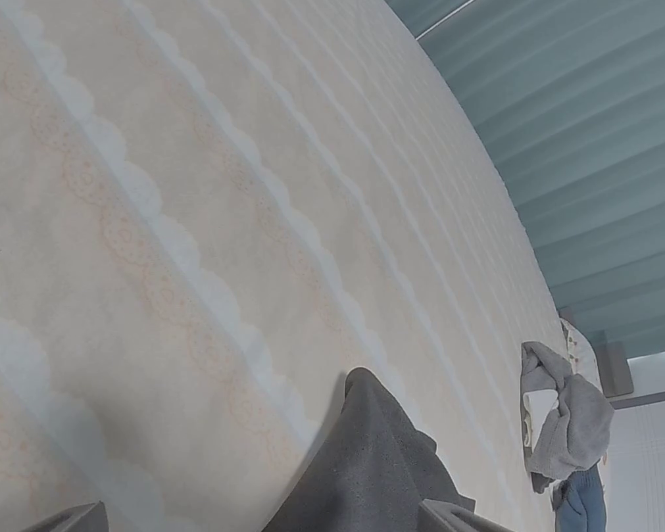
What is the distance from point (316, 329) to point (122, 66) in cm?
17.5

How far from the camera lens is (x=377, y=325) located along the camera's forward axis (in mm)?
224

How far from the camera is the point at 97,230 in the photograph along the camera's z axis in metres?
0.11

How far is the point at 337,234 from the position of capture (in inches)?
8.96

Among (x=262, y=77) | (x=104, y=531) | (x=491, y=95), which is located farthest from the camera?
(x=491, y=95)

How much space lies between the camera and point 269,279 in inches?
6.59

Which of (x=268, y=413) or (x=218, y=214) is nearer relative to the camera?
(x=268, y=413)

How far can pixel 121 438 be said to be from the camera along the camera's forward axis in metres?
0.09

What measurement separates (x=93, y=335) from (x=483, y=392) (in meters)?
0.36

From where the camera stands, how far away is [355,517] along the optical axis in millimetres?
117

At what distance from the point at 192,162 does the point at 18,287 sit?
4.01 inches

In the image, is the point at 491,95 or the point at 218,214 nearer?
the point at 218,214

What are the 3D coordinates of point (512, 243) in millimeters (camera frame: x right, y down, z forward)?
(427, -65, 802)

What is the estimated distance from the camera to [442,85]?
971mm

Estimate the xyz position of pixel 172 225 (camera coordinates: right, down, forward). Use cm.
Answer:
(-6.7, -2.0, 13.8)

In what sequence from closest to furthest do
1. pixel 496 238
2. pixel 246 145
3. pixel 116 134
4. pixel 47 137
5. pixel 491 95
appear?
pixel 47 137 → pixel 116 134 → pixel 246 145 → pixel 496 238 → pixel 491 95

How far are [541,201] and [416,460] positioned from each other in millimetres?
1516

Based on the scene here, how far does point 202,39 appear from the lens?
21.0 cm

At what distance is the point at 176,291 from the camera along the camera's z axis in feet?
0.42

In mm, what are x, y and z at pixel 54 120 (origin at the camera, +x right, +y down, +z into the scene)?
(-110, -69, 112)

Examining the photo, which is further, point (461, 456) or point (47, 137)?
point (461, 456)

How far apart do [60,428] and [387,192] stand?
0.29 m

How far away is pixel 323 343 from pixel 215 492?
0.10 m
